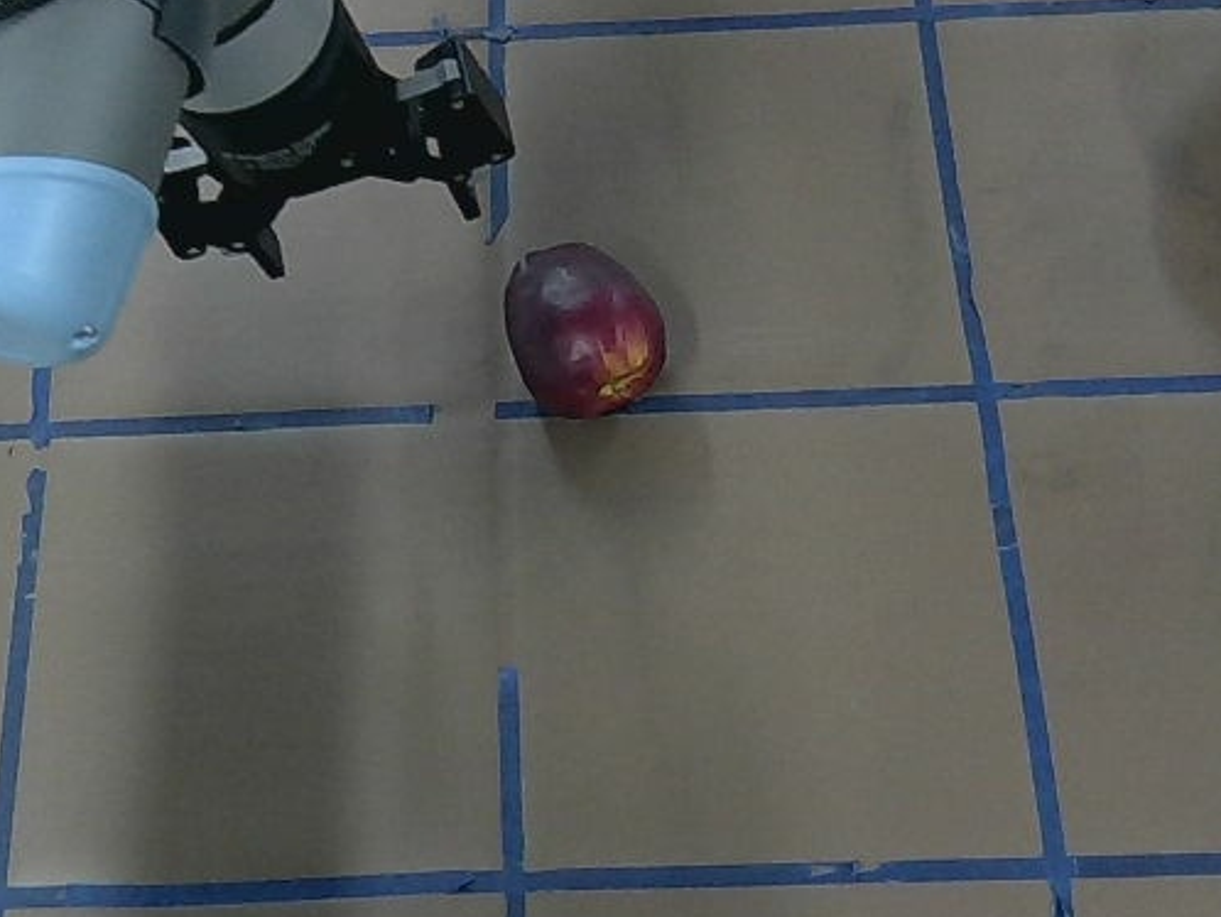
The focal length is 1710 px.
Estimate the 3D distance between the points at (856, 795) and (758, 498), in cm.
15.4
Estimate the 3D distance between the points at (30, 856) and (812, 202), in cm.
52.3
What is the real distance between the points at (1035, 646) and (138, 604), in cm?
43.7
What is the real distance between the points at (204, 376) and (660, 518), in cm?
25.0
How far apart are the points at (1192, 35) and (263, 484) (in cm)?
57.0
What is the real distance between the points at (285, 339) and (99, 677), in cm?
20.2
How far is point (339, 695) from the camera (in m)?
0.827
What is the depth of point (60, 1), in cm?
46.8
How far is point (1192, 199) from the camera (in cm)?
90.9
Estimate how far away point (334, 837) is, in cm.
79.7
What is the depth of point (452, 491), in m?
0.868
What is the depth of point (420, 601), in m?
0.841
